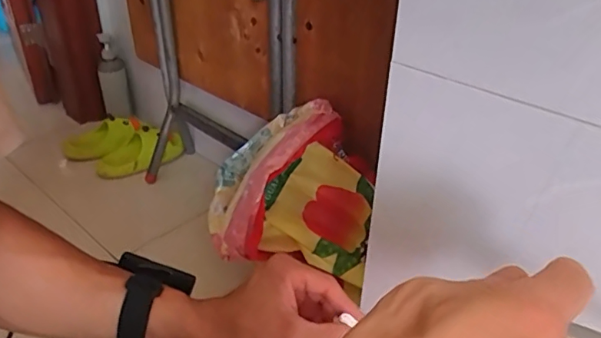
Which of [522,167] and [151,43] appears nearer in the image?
[522,167]

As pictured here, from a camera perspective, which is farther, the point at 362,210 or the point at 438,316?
the point at 362,210

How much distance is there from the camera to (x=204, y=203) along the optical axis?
141.9cm

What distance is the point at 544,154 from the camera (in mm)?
313

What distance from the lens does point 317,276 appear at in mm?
417

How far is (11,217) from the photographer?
39.2 centimetres

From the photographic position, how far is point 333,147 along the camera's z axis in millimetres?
804

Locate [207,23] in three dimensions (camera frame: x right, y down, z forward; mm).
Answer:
(-185, -289, 1012)

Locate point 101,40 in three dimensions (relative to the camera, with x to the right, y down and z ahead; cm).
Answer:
(-53.2, -34.5, 136.4)

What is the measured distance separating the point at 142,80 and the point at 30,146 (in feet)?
1.30

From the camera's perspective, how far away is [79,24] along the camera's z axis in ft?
4.40

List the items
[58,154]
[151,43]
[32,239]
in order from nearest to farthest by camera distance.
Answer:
1. [32,239]
2. [151,43]
3. [58,154]

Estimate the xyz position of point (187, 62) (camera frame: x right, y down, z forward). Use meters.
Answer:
(-0.244, -0.230, 1.103)

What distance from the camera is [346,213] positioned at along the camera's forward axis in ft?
2.55

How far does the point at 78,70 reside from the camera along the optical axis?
4.517ft

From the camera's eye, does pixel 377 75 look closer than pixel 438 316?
No

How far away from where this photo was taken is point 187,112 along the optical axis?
45.93 inches

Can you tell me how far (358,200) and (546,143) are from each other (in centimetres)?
48.6

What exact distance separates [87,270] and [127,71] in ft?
3.67

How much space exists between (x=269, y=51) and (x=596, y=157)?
666 millimetres

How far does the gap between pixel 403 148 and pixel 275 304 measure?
0.517 ft

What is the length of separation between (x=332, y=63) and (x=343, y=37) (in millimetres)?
51

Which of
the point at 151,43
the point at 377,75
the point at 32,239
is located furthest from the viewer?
the point at 151,43
